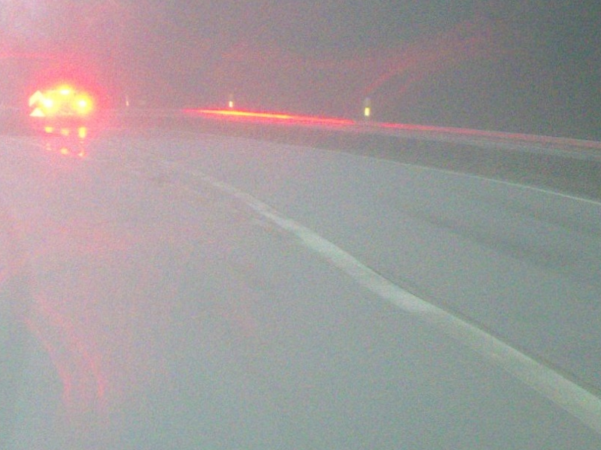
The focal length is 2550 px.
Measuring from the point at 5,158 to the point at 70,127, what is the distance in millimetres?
2075

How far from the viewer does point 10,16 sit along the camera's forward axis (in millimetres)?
73381

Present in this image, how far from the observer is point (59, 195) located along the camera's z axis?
2903 inches

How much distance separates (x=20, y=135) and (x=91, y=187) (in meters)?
2.56

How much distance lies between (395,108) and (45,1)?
16086 mm

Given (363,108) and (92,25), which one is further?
(92,25)

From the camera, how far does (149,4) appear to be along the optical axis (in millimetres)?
73765

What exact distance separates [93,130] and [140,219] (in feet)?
9.52

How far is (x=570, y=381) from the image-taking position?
13768 millimetres

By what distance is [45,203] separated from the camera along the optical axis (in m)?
73.8

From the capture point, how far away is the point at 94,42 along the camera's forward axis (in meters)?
73.7

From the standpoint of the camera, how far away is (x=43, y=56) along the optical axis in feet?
241

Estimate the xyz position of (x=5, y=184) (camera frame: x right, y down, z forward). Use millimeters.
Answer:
(-8537, -1169, 73638)

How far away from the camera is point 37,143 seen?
242ft

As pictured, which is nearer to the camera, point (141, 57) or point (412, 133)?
point (412, 133)

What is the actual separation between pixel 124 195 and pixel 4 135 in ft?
12.8

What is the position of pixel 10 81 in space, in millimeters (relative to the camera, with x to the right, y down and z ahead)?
(-8400, -4135, 73590)

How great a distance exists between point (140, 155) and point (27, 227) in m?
3.87

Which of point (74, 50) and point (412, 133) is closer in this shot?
point (412, 133)

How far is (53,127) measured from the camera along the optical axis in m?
73.7

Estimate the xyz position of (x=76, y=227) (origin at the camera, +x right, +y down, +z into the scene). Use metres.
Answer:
(-6.50, 0.07, 73.87)
